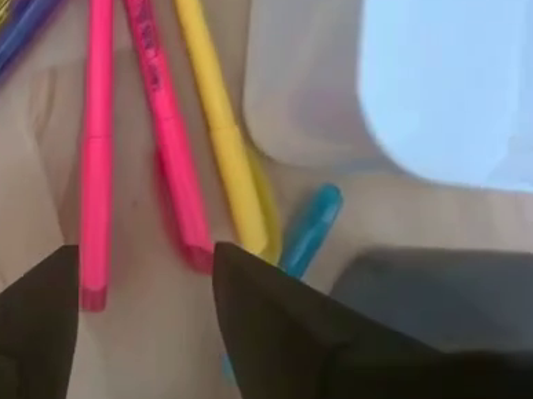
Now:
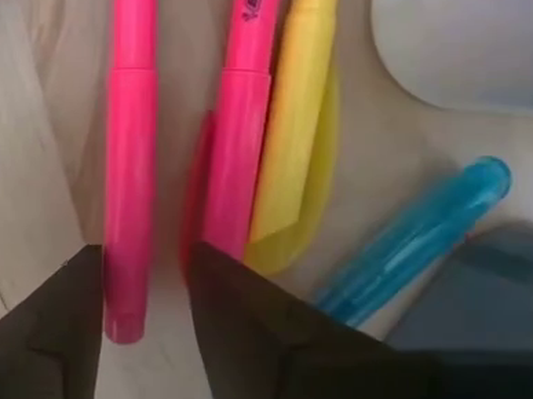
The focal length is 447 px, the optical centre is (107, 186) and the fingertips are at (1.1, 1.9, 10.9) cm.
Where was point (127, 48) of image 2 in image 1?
[96, 125]
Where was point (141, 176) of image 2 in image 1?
[104, 201]
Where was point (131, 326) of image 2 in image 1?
[99, 300]
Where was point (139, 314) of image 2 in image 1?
[104, 292]
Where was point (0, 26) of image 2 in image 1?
[12, 109]
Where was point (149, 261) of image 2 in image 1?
[111, 253]
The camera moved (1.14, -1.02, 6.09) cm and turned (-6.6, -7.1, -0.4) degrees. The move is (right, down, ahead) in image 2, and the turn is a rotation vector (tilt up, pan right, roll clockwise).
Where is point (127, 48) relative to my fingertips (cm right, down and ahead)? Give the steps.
In image 1: (96, 125)
Lens distortion: small
Corrected for the turn = (96, 125) rotated by (6.6, 7.1, 0.4) degrees = (153, 71)
Shift in x = 153 - 127 = 26 px
Pixels from centre = 153 - 107 = 46 px
Depth = (focal length * move right - pixels from centre * move ahead) / shift = (447 * 1.14 - 46 * 6.09) / 26 = (509.58 - 280.14) / 26 = 229.44 / 26 = 8.8 cm
Right of the camera = (x - centre x) * depth / focal length = (127 - 107) * 8.8 / 447 = 0.4 cm
Down from the camera = (y - centre y) * depth / focal length = (48 - 186) * 8.8 / 447 = -2.7 cm
From the fingertips = (right, down, depth) - fingertips = (0.4, -2.7, 8.8) - (1.1, 1.9, 10.9) = (-0.7, -4.6, -2.1) cm
Is that point where the fingertips would close? no
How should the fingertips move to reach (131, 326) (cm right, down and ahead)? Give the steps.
In image 1: (99, 300)
Lens distortion: small
Corrected for the turn = (99, 300) rotated by (6.6, 7.1, 0.4) degrees = (154, 247)
Shift in y = 247 - 326 = -79 px
Pixels from centre = 247 - 186 = 61 px
Depth = (focal length * move down - pixels from centre * move ahead) / shift = (447 * (-1.02) - 61 * 6.09) / (-79) = (-455.94 - 371.49) / (-79) = -827.43 / (-79) = 10.5 cm
Right of the camera = (x - centre x) * depth / focal length = (131 - 107) * 10.5 / 447 = 0.6 cm
Down from the camera = (y - centre y) * depth / focal length = (326 - 186) * 10.5 / 447 = 3.3 cm
From the fingertips = (right, down, depth) - fingertips = (0.6, 3.3, 10.5) - (1.1, 1.9, 10.9) = (-0.5, 1.4, -0.4) cm
Is that point where the fingertips would close? maybe
